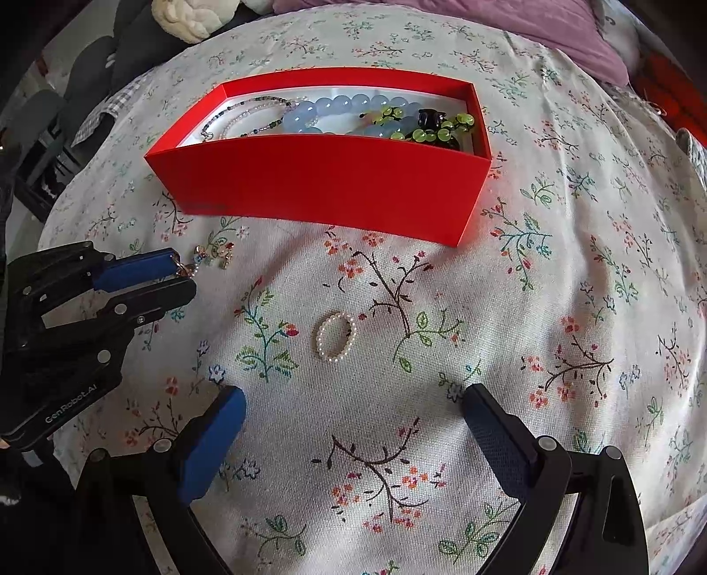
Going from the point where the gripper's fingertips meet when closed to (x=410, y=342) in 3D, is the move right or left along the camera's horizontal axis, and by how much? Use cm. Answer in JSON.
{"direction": "right", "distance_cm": 2.3}

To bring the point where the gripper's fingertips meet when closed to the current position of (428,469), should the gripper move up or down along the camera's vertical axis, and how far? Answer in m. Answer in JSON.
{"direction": "down", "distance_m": 0.028}

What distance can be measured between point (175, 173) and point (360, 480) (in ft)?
0.603

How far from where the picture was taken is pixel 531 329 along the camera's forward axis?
0.372 ft

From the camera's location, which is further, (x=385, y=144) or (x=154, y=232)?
(x=154, y=232)

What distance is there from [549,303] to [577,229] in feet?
0.230

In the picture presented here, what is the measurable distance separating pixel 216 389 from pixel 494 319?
0.135 m

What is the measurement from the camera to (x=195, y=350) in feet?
0.406

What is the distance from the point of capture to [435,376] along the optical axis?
0.111 meters

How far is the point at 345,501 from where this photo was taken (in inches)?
3.63

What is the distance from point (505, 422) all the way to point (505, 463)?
0.047 feet

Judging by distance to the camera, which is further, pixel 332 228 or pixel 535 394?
pixel 332 228

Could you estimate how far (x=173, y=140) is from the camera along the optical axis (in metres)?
0.119

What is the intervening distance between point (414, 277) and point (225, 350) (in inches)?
3.87

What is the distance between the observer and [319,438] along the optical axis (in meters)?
0.103

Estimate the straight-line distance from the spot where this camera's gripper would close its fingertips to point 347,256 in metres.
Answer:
0.064

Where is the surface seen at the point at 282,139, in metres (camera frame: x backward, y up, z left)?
(-0.093, 0.070, 0.030)

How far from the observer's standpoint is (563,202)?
0.451 feet

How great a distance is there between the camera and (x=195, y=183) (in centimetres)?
12.5

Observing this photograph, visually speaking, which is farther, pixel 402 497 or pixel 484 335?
pixel 484 335

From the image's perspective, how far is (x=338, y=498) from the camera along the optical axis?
9.3cm

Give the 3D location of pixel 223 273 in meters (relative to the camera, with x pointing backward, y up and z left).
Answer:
(-0.141, 0.022, 0.074)

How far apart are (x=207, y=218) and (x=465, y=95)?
185mm

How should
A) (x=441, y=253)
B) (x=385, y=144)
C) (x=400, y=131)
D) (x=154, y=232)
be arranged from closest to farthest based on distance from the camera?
(x=385, y=144) < (x=400, y=131) < (x=441, y=253) < (x=154, y=232)

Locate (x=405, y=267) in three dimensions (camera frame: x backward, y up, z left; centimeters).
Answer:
(-13.1, 2.2, -2.5)

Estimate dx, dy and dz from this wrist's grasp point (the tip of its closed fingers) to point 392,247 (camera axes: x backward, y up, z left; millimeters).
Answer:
(-4, 69, -18)

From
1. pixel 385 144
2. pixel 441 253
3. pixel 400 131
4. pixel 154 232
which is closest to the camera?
pixel 385 144
